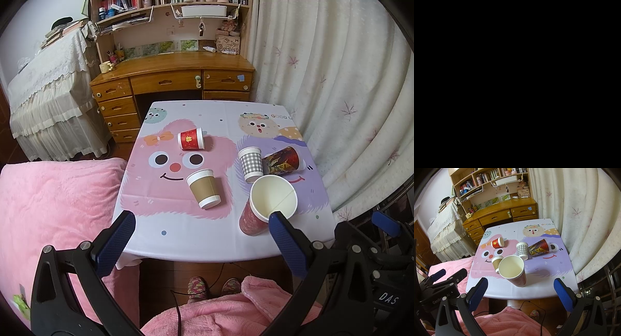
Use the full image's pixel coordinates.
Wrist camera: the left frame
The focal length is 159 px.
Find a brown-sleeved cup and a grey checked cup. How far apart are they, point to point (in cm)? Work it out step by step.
Brown-sleeved cup: at (203, 188), depth ≈ 39.1 cm
Grey checked cup: at (250, 164), depth ≈ 43.6 cm
Gap across the image ≈ 14.6 cm
Depth gap = 43.6 − 39.1 = 4.5 cm
Total distance = √(gap across the image² + depth gap²) = √(14.6² + 4.5²) = 15.3 cm
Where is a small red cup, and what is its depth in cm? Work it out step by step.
Position in the image: (190, 139)
Opposite edges: (178, 141), (204, 138)
Size in pixels = √((204 − 178)² + (141 − 138)²) = 26 px
True size ≈ 8.5 cm
Depth = focal length × true size ÷ size in pixels = 159 × 8.5 ÷ 26 = 52.0 cm
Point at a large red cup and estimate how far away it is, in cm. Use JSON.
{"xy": [269, 204], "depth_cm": 28.4}
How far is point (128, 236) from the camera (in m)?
0.10
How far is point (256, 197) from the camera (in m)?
0.27
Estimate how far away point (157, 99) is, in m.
1.12
